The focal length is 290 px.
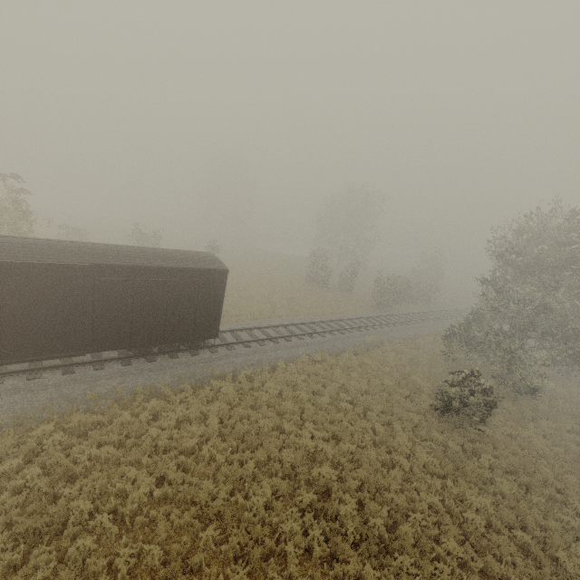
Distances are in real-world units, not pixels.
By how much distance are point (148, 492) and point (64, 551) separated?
2.00m

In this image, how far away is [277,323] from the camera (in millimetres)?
21438

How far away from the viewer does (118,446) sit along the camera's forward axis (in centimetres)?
985

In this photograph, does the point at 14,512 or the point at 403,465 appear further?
the point at 403,465

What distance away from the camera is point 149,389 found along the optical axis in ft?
38.5

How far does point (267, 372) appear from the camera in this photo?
1570 centimetres

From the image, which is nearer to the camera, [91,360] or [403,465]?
[403,465]

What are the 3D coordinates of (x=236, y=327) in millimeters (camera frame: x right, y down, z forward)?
(-3553, 2478, 19109)

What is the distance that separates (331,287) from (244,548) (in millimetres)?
31149

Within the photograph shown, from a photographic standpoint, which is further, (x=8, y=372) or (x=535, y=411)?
(x=535, y=411)

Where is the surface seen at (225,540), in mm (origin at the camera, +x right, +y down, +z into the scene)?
(-1753, 6781, 7848)

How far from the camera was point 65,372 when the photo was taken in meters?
11.6

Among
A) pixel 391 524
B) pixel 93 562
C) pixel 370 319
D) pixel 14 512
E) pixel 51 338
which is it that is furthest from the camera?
pixel 370 319

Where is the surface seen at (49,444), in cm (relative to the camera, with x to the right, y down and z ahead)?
(-742, 476, 894)

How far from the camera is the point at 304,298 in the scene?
29516 millimetres

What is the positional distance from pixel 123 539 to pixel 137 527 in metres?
0.44

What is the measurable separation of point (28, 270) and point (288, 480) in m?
10.8

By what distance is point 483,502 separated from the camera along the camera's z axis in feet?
33.0

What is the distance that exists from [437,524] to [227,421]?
7897mm

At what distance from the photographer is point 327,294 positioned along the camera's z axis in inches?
1337

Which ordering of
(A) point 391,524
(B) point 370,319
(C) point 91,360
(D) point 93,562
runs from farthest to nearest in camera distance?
1. (B) point 370,319
2. (C) point 91,360
3. (A) point 391,524
4. (D) point 93,562
